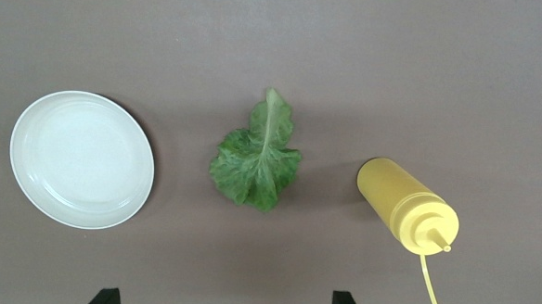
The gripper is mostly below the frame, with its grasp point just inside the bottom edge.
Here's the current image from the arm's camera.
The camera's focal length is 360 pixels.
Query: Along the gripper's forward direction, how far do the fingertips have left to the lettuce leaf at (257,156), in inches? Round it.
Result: 13 in
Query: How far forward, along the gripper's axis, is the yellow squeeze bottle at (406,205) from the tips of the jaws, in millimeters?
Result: 203 mm
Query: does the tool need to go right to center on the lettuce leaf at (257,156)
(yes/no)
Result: yes
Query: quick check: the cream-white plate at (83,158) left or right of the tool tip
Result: left
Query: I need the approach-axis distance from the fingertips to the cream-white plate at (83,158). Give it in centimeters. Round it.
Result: 36 cm
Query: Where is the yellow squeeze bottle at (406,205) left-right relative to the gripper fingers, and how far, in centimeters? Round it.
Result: 17 cm right
